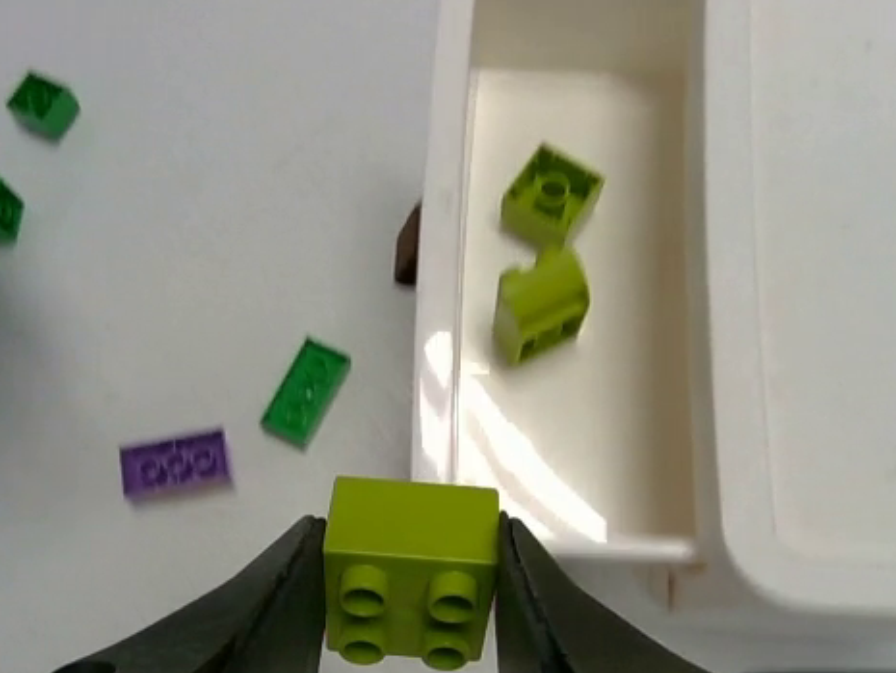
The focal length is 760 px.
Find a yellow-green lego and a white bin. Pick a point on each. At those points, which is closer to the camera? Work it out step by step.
Yellow-green lego: pixel (409, 546), depth ≈ 13.6 cm
White bin: pixel (798, 411), depth ≈ 23.3 cm
Depths: 13.6 < 23.3
Answer: yellow-green lego
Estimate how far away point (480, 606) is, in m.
0.143
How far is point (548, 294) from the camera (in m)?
0.281
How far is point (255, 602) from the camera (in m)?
0.099
